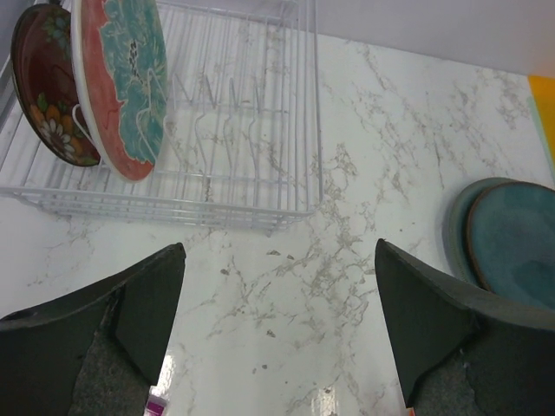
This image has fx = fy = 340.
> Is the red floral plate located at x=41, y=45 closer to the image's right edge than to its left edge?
no
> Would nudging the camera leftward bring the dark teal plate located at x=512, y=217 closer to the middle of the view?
no
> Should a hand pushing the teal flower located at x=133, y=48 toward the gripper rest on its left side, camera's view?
yes
